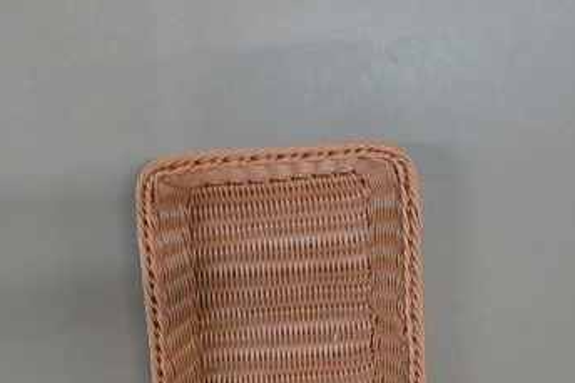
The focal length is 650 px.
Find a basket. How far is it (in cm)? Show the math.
Position in the image: (281, 253)
Edge pixels: (150, 340), (422, 323)
Span in pixels = √((422 − 150)² + (340 − 323)²) = 273 px
Physical span ≈ 23.8 cm
Distance = focal length × physical span / span in pixels = 650 × 23.8 / 273 = 56.7 cm
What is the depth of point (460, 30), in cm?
60.7
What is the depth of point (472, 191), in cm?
62.4
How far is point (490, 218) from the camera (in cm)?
62.7
